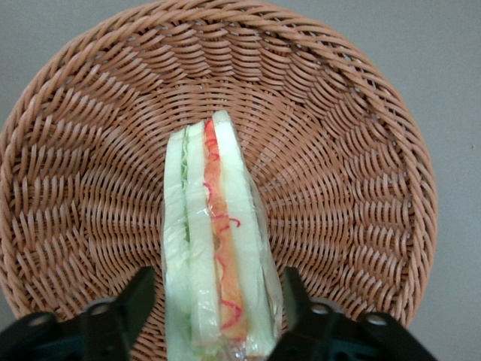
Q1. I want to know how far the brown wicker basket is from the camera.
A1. 22.4 cm

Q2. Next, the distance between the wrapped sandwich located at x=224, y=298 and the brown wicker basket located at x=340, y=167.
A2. 14.2 cm

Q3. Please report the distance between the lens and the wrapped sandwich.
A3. 12.8 cm

